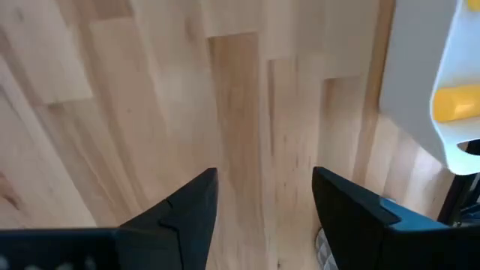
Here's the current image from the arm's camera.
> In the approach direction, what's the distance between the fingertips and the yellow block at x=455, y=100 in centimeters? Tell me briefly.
Roughly 11.5 centimeters.
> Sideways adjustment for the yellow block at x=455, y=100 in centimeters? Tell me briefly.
17.5 centimeters right.
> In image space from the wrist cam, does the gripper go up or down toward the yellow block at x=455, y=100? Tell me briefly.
Up, as the camera sees it.
